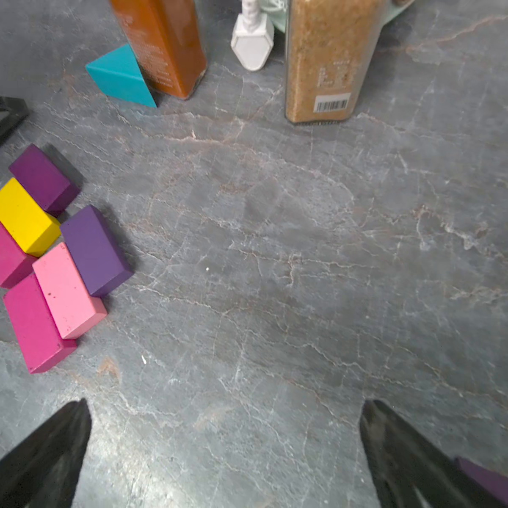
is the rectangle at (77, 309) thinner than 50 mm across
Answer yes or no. Yes.
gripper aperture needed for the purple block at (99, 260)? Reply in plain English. 33 mm or so.
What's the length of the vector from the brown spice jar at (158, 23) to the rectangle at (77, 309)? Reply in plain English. Around 184 mm, point to point.
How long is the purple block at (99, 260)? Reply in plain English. 63 mm, roughly.
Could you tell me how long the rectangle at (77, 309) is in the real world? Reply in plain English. Roughly 64 mm.
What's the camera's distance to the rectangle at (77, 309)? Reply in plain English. Roughly 196 mm from the viewpoint.
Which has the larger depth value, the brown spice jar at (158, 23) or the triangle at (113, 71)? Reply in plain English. The triangle, by depth.
